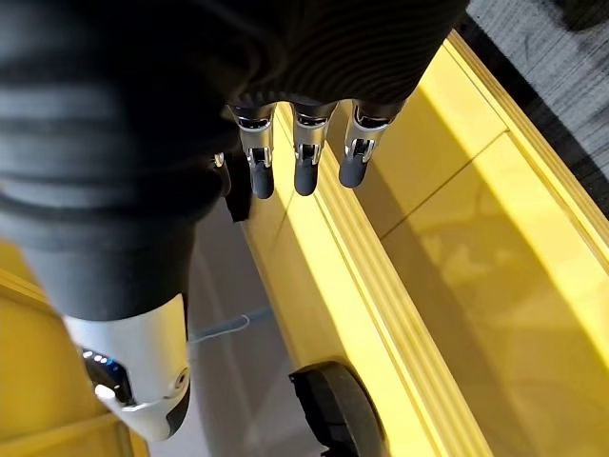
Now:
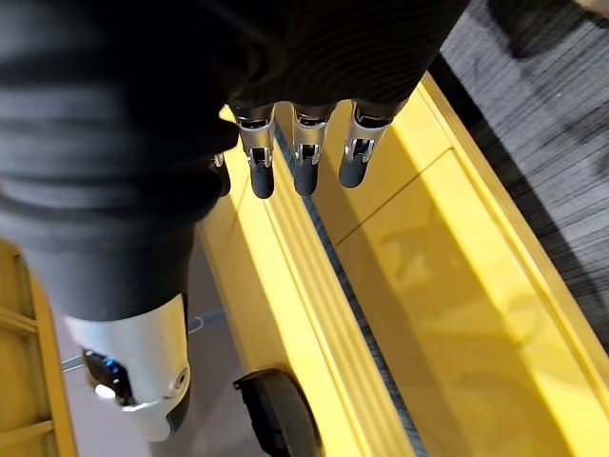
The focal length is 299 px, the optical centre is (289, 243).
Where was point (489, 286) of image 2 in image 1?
[556, 275]
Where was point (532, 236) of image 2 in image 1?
[605, 221]
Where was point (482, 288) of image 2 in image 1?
[548, 278]
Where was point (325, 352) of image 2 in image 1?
[389, 344]
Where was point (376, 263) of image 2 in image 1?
[425, 256]
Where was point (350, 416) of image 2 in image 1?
[418, 408]
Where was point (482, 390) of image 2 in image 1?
[550, 387]
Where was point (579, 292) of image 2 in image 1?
out of view
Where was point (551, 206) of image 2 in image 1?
out of view
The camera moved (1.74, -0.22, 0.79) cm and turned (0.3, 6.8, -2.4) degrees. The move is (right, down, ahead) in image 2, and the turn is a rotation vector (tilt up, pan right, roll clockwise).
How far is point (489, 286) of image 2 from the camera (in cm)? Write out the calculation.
In image 1: (556, 275)
Lens distortion: small
Without the rotation = (556, 275) rotated by (-0.3, -6.8, 2.4) degrees = (497, 283)
Disparity in x = 497 - 489 = 8 px, too small to triangulate
Estimated depth ~ 43.6 cm
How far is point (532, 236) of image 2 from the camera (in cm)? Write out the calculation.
In image 1: (605, 221)
Lens distortion: small
Without the rotation = (605, 221) rotated by (-0.3, -6.8, 2.4) degrees = (538, 236)
Disparity in x = 538 - 532 = 6 px, too small to triangulate
Estimated depth ~ 39.6 cm
